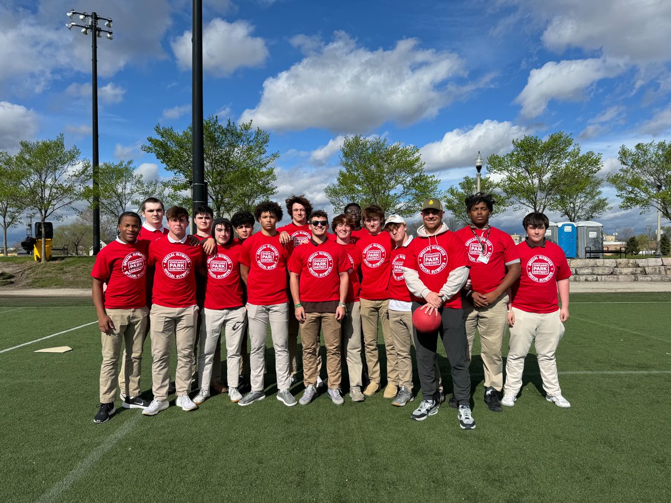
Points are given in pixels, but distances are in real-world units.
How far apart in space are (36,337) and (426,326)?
7559mm

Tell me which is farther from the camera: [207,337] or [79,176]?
[79,176]

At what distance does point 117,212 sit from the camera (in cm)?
3191

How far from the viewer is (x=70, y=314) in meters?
10.1

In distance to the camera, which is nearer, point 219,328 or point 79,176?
point 219,328

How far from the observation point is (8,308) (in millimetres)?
11336

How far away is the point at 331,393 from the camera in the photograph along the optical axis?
435cm

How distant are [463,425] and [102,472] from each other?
9.67 feet

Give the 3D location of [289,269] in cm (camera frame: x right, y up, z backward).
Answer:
(-48, -19, -430)

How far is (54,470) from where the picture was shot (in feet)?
9.89

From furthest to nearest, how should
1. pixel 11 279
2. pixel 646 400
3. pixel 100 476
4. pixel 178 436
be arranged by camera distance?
pixel 11 279, pixel 646 400, pixel 178 436, pixel 100 476

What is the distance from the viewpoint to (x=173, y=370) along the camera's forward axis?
558 cm

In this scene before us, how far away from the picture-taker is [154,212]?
4.50 m

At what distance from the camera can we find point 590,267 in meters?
18.6

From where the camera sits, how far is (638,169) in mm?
24188

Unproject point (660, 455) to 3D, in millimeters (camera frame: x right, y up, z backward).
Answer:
(2547, -1603, -3184)

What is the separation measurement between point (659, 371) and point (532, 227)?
10.2 ft

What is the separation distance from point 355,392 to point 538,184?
2763cm

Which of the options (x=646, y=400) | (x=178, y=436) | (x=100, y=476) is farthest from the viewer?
(x=646, y=400)

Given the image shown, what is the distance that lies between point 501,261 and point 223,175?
20.2 m

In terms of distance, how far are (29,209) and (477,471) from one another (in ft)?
85.4

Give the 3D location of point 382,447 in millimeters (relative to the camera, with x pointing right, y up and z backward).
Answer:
(390, -1620, -3354)

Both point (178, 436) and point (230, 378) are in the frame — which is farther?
point (230, 378)
